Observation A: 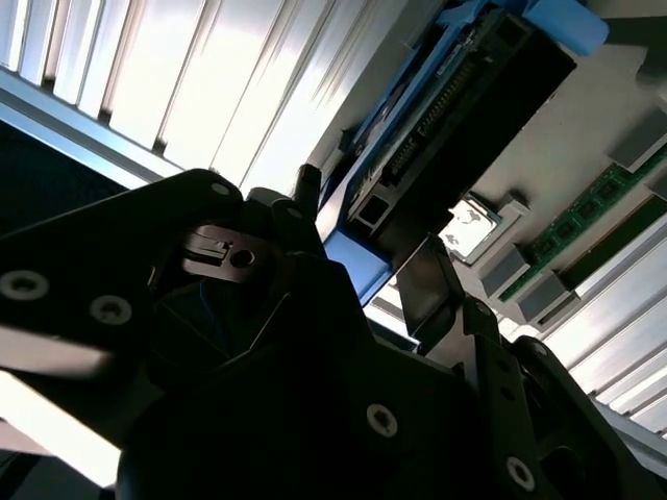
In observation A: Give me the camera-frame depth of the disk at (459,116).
104 mm from the camera.
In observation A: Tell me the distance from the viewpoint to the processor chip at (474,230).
Depth: 267 mm.
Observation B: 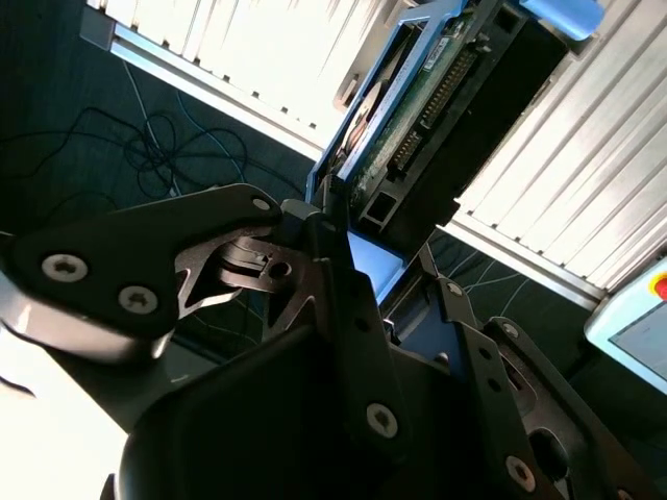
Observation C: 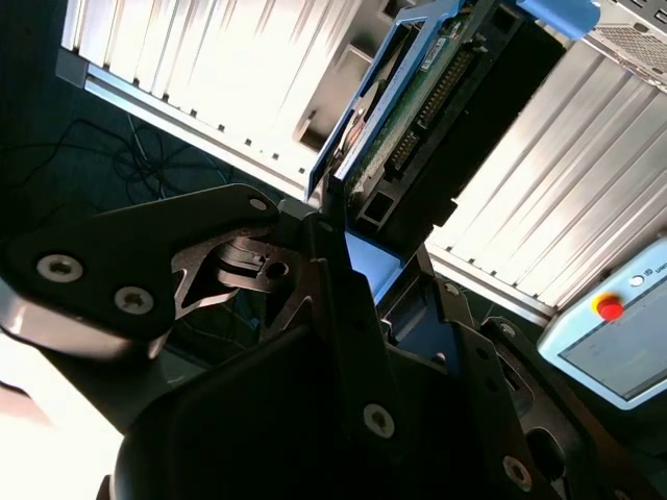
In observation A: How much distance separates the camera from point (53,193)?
Around 1238 mm.
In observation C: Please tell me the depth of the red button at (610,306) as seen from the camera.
Close to 556 mm.
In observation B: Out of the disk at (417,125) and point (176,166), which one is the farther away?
Point (176,166) is farther.
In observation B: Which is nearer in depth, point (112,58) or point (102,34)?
Point (102,34) is closest.
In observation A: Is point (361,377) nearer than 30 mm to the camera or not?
no
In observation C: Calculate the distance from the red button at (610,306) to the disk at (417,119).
roughly 572 mm
